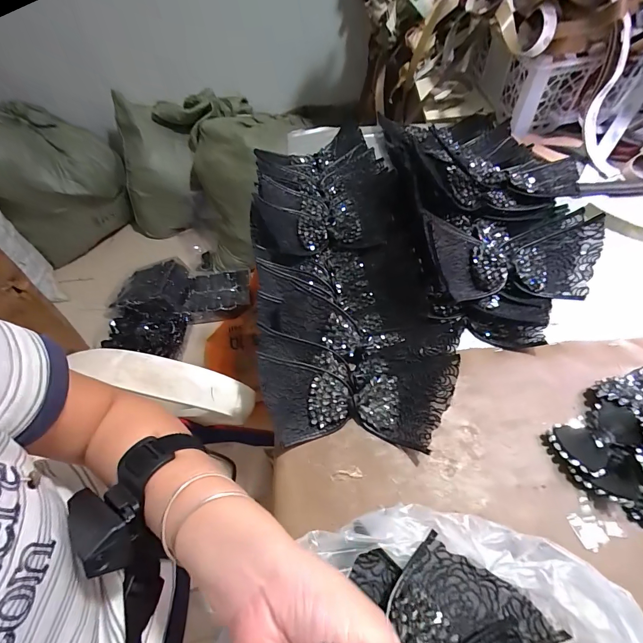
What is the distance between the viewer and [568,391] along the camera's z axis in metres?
0.402

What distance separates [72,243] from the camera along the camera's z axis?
1.417 meters

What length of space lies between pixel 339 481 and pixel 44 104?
1.927 meters

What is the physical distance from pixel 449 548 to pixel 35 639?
29.9 cm

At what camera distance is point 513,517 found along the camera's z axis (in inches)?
13.00

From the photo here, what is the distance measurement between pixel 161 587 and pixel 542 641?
322 mm

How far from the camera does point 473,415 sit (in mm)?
387

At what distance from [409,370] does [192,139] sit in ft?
4.485

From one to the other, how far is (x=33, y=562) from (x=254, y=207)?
421 mm

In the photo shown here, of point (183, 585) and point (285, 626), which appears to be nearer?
point (285, 626)

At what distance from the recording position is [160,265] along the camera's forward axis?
4.290 feet

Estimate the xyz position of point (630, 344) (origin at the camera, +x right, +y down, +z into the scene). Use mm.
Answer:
(366, 28, 420)

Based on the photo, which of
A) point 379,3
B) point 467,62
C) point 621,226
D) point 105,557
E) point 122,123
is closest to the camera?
point 105,557

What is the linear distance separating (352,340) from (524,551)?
242 millimetres

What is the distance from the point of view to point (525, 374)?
416 millimetres

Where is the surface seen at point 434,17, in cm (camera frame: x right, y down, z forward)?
(23.9, -64.4, 76.5)

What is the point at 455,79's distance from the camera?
2.540 ft

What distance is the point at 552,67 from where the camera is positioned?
23.10 inches

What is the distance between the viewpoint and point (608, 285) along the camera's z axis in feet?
1.567

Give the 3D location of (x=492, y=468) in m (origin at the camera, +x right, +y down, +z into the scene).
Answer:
(0.173, 0.150, 0.357)

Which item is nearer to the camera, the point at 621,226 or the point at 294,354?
the point at 294,354

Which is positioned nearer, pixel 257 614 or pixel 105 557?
pixel 257 614

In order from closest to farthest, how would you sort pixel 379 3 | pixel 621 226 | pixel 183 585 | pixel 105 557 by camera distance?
1. pixel 105 557
2. pixel 183 585
3. pixel 621 226
4. pixel 379 3
